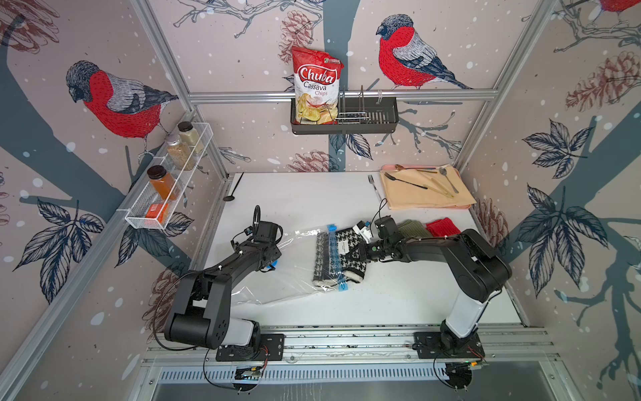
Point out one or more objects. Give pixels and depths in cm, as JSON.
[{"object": "green knitted cloth", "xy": [413, 230], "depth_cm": 96.7}, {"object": "yellow spice jar black lid", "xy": [186, 129], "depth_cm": 81.0}, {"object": "small orange box", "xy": [155, 211], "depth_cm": 68.1}, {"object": "red Chuba cassava chips bag", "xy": [316, 74], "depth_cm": 79.7}, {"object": "pink tray under placemat", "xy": [390, 167], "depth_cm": 124.1}, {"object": "tan spice jar", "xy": [181, 156], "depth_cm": 77.0}]
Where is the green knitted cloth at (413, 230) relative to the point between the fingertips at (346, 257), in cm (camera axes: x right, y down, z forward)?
27.0, -9.0, 6.4
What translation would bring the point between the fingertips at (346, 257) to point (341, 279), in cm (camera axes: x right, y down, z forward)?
-2.5, 6.0, -6.3
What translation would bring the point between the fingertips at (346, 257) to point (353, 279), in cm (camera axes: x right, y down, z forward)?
1.7, 5.4, -7.9
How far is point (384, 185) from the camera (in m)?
1.172
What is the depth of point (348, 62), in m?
0.902
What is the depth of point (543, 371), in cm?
71.0
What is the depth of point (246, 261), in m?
0.584
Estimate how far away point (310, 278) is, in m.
0.881
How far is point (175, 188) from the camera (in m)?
0.720
